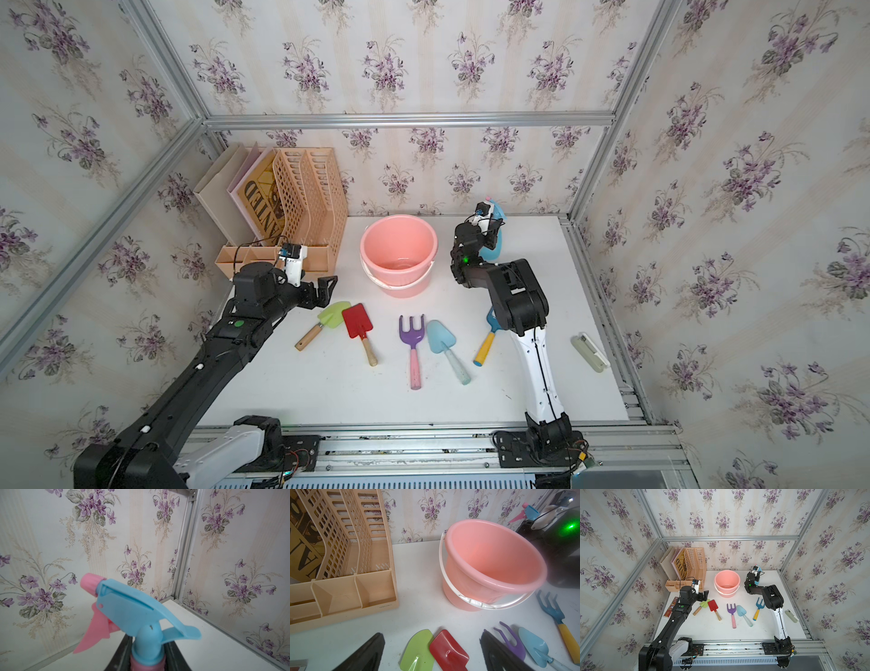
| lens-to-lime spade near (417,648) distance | 9.8 inches |
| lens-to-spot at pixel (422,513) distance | 17.4 inches |
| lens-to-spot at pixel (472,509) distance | 19.9 inches |
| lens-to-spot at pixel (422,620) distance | 11.5 inches |
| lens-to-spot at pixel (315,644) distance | 9.2 inches |
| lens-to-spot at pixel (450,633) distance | 11.1 inches |
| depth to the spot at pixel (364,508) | 13.9 inches |
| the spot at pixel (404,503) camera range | 15.4 inches |
